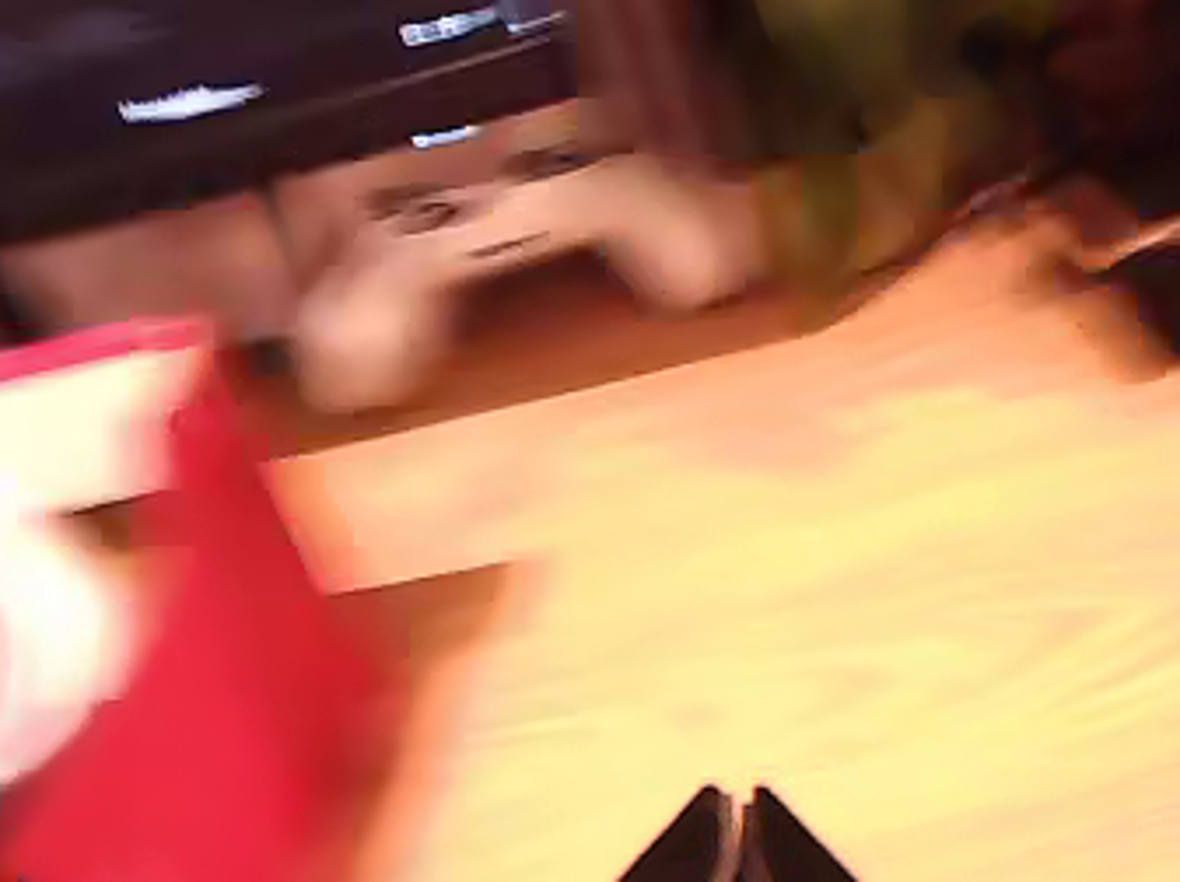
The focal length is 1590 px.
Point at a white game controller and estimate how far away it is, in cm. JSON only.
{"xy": [376, 316], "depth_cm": 57.3}
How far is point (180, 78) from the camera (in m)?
0.446
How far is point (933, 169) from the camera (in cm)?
51.3
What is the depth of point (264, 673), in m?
0.367
